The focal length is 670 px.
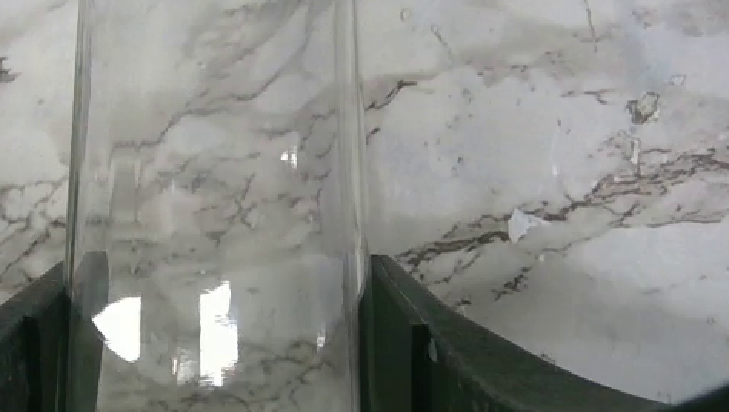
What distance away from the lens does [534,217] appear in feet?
0.62

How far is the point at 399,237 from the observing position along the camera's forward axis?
19.8cm

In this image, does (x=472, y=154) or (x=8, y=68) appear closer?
(x=472, y=154)

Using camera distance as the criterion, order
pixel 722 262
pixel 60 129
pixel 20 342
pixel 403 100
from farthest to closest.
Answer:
pixel 60 129 → pixel 403 100 → pixel 722 262 → pixel 20 342

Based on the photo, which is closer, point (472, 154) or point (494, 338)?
point (494, 338)

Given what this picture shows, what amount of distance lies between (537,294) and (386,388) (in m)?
0.09

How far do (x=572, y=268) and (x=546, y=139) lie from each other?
0.04m

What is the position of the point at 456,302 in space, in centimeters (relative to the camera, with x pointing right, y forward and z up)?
(2.5, 19.4, -2.7)

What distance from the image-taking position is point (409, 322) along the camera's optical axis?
10.4 cm

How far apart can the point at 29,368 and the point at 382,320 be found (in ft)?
0.19

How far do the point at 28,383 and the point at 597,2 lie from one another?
168mm

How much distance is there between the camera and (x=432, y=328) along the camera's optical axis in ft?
0.33

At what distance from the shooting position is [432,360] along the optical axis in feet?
0.30

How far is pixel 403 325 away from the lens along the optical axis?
0.340ft

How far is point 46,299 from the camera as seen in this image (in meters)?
0.11

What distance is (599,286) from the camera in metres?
0.18

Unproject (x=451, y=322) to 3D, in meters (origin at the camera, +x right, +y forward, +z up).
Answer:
(0.013, 0.107, -0.018)

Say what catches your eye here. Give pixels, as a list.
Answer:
- clear glass wine bottle (219, 89)
